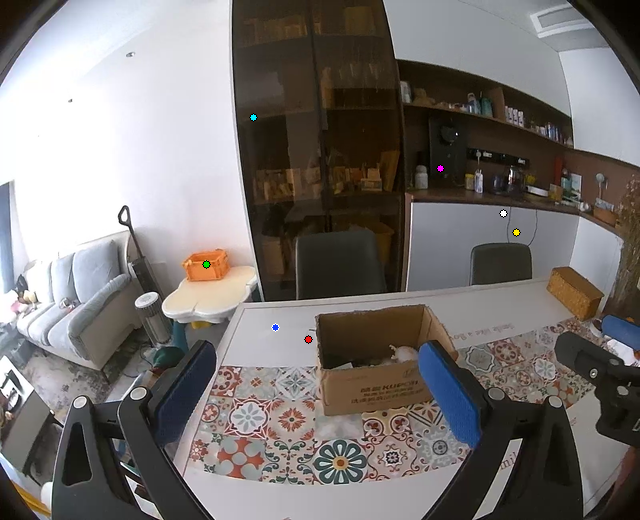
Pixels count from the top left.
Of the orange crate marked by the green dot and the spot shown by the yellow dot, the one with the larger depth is the orange crate marked by the green dot.
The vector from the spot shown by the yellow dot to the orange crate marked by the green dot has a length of 1990 mm.
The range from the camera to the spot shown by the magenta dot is 1333 mm.
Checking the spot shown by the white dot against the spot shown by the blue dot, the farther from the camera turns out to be the spot shown by the white dot.
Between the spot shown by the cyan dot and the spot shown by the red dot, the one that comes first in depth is the spot shown by the red dot.
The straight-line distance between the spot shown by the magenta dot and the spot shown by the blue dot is 1380 mm.
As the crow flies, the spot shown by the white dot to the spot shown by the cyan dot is 1457 mm.
